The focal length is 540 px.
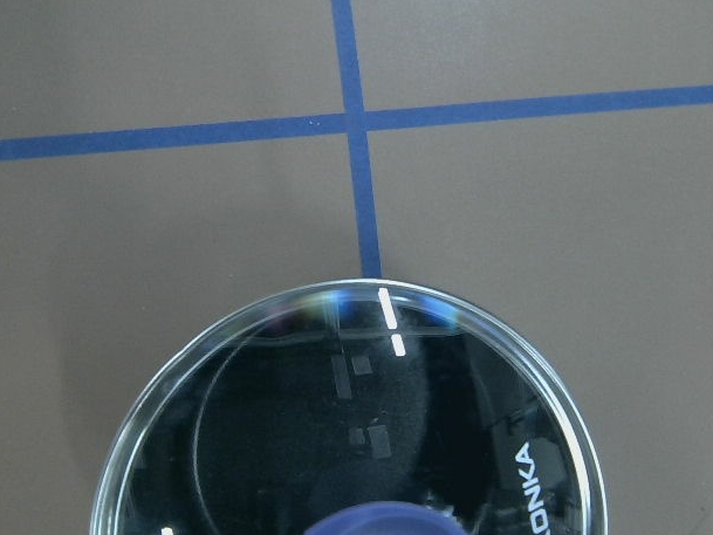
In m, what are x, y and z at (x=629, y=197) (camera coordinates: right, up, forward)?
(0.146, 0.038, 0.289)

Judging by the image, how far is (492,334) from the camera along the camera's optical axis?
0.23m

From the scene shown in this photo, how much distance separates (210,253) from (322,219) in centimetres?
5.8

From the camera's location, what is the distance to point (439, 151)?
28.0 cm

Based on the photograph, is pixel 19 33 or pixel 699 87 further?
pixel 699 87

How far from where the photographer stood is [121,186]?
26.5 centimetres

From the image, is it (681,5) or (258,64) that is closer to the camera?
(258,64)

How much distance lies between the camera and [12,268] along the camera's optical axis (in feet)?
0.85

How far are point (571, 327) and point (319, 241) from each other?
14.0cm

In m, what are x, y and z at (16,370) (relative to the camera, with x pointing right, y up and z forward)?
(-0.162, -0.049, 0.260)

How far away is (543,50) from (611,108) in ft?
0.16

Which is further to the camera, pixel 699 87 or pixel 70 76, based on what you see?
pixel 699 87

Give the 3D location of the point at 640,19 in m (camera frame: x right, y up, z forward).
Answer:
(0.153, 0.134, 0.290)

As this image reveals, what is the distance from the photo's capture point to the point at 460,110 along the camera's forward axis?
28.1 cm

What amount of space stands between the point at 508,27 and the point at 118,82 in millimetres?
199

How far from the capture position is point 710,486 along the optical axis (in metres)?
0.29

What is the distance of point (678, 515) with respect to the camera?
29.0cm

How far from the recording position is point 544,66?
0.936 ft

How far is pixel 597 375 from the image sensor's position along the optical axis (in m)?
0.29

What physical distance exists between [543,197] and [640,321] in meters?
0.09

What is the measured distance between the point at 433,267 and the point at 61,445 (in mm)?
201
